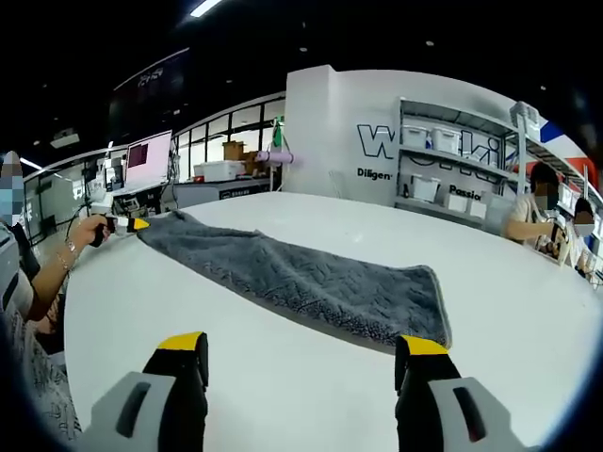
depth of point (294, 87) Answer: About 236 cm.
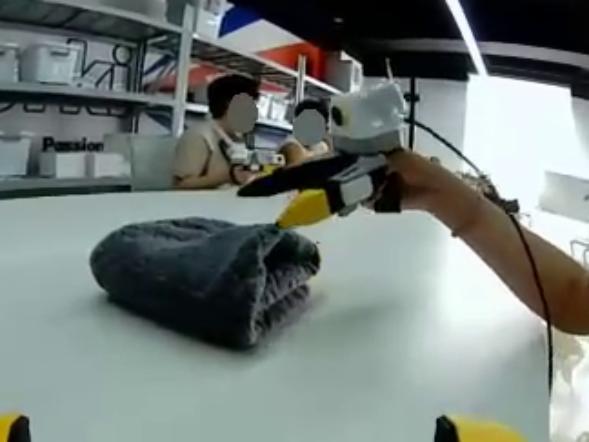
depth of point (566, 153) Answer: About 469 cm.
